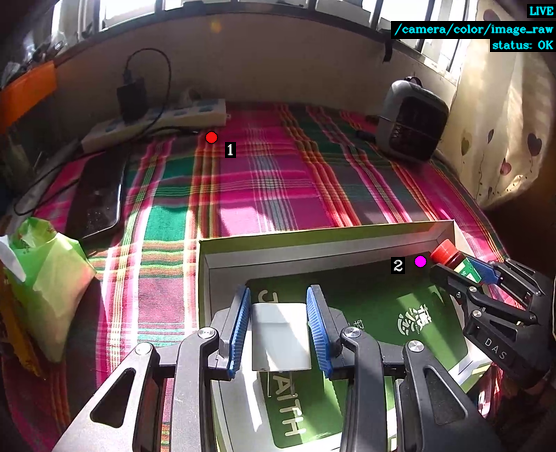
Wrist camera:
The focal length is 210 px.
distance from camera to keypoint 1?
25.6 cm
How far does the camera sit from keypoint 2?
17.2 cm
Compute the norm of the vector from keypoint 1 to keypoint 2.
28.7 cm
